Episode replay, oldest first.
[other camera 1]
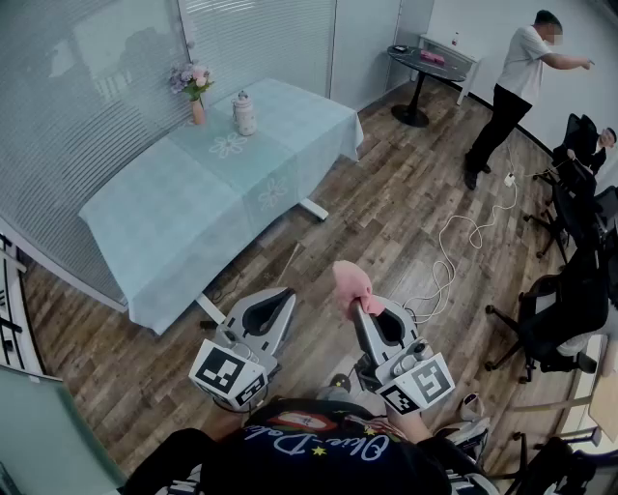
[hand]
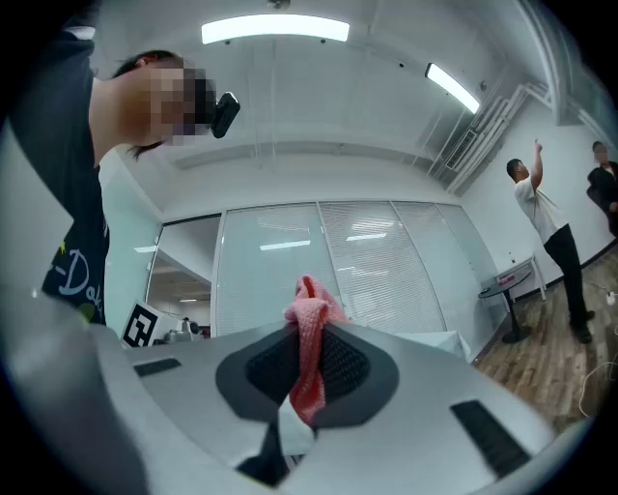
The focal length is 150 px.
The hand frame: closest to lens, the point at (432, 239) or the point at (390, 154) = The point at (432, 239)
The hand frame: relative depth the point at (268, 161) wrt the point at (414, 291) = 81 centimetres
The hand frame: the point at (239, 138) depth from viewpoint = 172 centimetres
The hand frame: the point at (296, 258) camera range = 138 centimetres
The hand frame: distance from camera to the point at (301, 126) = 184 centimetres
